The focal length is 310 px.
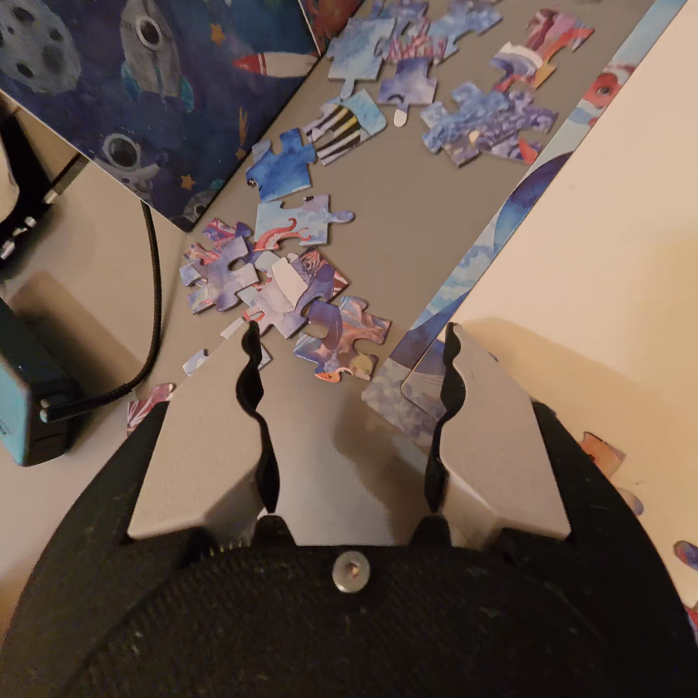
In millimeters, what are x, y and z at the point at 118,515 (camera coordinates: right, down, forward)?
(-45, 33, 62)

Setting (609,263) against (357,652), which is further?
(609,263)

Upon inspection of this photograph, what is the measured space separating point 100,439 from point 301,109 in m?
0.245

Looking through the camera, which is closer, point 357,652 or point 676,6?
point 357,652

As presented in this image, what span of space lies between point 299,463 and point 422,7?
29.2 centimetres

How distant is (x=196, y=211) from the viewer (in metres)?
0.209

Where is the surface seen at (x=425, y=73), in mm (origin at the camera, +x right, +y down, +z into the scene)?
(48, -168, 196)

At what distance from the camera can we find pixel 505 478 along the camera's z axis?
67mm

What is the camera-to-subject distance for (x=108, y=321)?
8.33 inches

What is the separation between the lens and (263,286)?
191 mm

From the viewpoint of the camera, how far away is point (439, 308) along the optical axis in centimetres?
16.4

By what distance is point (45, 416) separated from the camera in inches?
6.18

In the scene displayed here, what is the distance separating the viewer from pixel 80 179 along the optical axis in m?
0.248

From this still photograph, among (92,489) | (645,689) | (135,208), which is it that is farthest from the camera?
(135,208)

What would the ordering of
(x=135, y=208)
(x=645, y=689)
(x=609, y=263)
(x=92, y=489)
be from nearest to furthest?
(x=645, y=689), (x=92, y=489), (x=609, y=263), (x=135, y=208)

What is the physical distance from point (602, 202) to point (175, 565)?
0.713 feet

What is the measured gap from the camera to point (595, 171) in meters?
0.160

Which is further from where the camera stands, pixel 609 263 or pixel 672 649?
pixel 609 263

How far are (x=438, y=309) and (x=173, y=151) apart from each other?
0.173m

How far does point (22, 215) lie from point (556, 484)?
369 millimetres

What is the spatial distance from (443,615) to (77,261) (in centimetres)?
29.4

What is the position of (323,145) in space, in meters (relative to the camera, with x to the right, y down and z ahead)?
(-0.015, -0.128, 0.203)

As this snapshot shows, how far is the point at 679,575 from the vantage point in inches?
4.62
